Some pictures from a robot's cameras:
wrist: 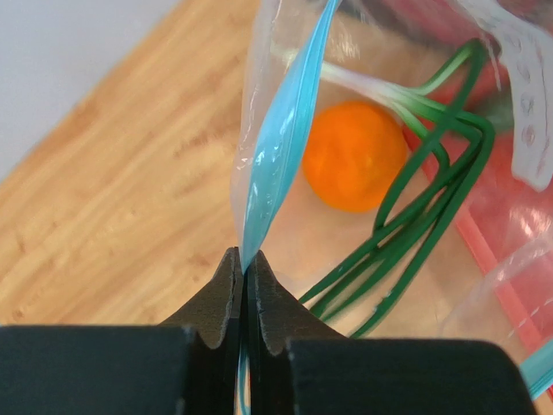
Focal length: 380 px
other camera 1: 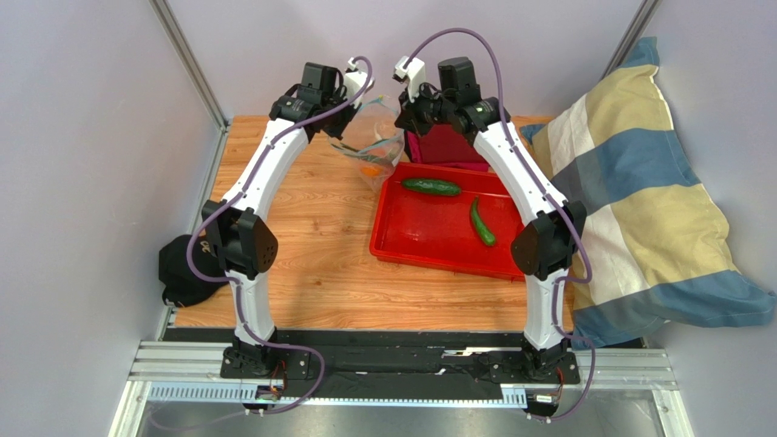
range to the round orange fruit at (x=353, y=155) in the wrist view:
11 inches
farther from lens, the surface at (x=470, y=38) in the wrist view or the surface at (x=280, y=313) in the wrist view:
the surface at (x=470, y=38) in the wrist view
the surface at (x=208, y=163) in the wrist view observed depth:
16 inches
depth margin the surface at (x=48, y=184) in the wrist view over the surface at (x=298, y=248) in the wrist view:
2 inches
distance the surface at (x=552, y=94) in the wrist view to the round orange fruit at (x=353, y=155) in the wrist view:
7 inches
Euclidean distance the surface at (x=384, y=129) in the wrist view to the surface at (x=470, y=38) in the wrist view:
5 inches
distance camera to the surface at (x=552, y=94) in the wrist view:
13 inches
